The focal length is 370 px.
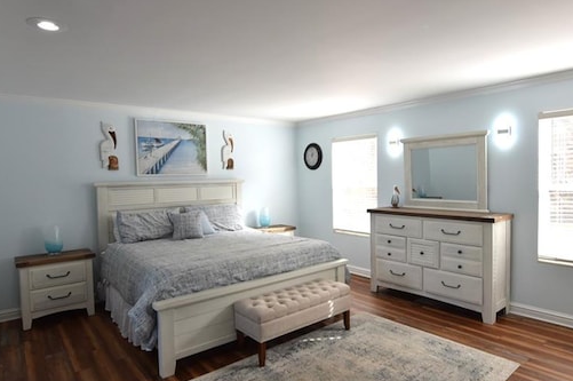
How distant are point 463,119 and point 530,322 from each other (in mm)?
2200

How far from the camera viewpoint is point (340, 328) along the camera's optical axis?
11.3 ft

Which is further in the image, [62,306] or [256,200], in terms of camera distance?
[256,200]

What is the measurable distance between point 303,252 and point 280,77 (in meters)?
1.69

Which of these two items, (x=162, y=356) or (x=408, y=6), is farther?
(x=162, y=356)

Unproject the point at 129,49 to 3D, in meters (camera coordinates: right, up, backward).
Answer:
(-1.10, 0.99, -2.65)

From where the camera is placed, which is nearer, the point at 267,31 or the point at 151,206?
the point at 267,31

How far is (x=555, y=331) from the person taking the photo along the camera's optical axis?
326cm

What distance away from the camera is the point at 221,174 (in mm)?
5463

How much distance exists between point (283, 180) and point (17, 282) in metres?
3.70

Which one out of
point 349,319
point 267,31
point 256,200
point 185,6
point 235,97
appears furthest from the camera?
point 256,200

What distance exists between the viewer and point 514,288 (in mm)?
3723

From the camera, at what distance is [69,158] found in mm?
4298

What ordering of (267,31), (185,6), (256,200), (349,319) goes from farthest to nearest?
(256,200), (349,319), (267,31), (185,6)

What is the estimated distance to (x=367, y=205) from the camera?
523 cm

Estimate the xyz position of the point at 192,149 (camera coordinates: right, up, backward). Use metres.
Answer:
(-1.29, 0.57, -5.15)

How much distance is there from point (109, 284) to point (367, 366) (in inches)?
111

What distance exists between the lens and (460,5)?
1.99 m

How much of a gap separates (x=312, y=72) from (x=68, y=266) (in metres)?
3.16

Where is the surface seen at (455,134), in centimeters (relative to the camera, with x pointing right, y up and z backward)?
(192, 63, -409)

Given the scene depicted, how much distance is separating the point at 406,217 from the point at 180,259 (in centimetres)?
249

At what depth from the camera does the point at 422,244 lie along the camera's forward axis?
4.00 meters

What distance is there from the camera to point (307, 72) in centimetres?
325
